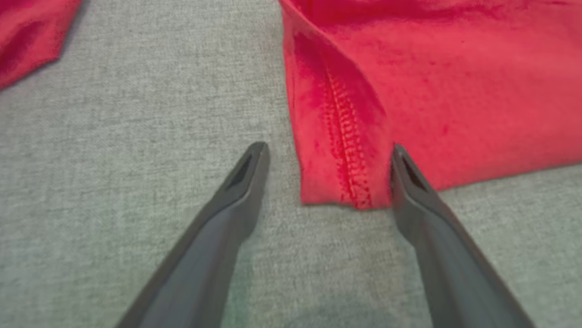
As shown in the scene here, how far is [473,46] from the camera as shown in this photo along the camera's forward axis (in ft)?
0.36

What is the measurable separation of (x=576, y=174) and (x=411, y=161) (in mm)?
70

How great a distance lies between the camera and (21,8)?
0.370 feet

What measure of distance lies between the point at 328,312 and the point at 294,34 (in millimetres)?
100

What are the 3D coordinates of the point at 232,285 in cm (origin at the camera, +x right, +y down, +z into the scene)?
(-1.7, 3.5, 8.9)

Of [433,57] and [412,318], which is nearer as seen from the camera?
[412,318]

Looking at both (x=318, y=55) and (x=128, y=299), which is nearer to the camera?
(x=128, y=299)

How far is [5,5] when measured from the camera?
110mm

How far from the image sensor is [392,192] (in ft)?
0.30

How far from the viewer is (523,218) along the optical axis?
93mm

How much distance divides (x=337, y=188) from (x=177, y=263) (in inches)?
2.03

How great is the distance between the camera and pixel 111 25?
128 millimetres

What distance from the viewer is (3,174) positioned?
0.10 meters

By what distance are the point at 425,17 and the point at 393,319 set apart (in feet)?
0.38

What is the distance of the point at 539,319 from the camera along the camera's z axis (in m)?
0.08

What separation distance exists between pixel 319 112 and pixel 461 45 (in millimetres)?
68

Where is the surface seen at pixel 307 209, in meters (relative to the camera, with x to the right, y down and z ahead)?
(0.006, 0.015, 0.097)

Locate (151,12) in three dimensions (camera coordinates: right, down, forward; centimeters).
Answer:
(-6.3, -6.8, 13.1)

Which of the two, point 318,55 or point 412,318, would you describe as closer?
point 412,318

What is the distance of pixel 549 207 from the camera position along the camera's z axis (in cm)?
9.4

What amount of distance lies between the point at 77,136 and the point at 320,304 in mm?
99
